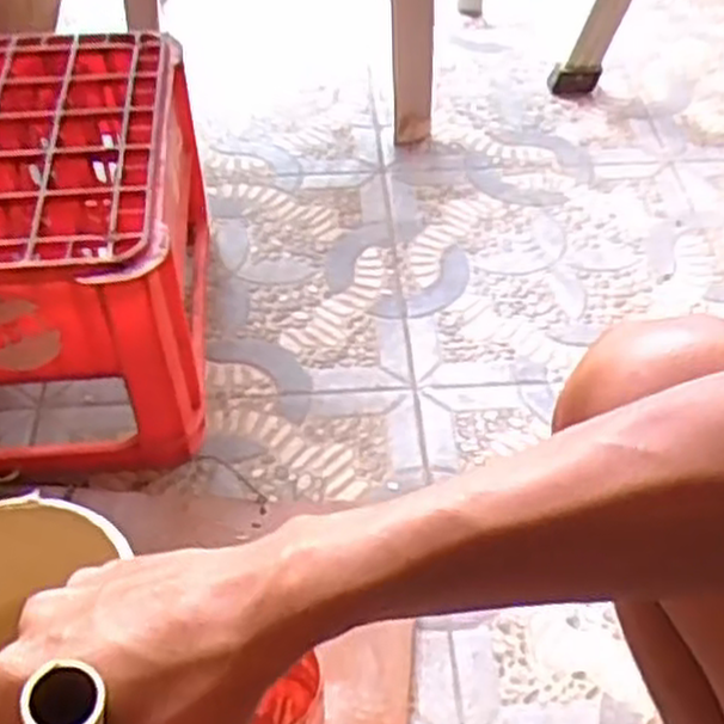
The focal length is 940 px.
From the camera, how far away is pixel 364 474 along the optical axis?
922mm

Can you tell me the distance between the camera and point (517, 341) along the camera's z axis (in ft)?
3.437

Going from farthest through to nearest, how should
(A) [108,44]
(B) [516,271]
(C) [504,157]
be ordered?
(C) [504,157], (B) [516,271], (A) [108,44]

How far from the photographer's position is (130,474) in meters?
0.922

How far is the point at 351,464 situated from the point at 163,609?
0.641 meters

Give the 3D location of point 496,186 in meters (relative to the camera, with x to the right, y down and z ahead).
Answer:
(0.176, -0.228, 1.244)

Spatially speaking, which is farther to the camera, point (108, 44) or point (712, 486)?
point (108, 44)

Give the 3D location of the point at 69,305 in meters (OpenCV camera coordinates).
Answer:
(-0.238, -0.046, 0.776)

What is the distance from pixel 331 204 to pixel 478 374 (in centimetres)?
33.4

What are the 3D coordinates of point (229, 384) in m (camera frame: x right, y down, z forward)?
(-0.141, 0.024, 1.012)

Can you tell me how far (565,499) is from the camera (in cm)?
31.3

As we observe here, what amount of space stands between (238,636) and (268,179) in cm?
103.6

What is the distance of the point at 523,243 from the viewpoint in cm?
116.6

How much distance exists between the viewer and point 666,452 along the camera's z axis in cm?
32.0

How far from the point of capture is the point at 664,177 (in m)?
1.260

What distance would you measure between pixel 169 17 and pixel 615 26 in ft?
2.277

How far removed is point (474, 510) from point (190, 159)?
83.2cm

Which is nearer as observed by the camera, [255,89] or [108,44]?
[108,44]

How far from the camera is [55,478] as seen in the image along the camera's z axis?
35.78 inches

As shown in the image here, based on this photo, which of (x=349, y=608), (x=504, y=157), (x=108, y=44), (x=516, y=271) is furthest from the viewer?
(x=504, y=157)

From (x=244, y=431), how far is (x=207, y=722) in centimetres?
69.4

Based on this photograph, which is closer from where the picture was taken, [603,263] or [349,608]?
[349,608]

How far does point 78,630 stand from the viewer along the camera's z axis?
29.8 cm
